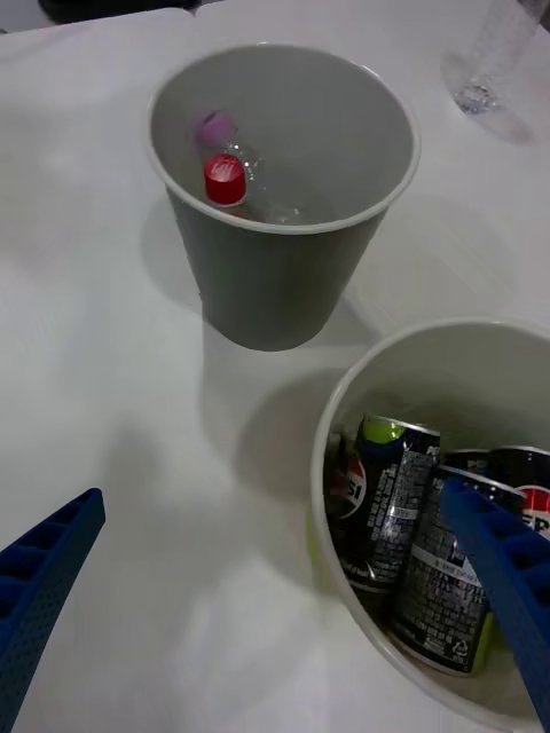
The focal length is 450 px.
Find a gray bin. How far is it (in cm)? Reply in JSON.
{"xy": [276, 298], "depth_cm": 38.5}
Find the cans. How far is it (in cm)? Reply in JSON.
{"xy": [395, 493], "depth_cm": 27.0}
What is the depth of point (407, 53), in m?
0.764
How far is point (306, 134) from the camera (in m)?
0.432
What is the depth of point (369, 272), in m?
0.563
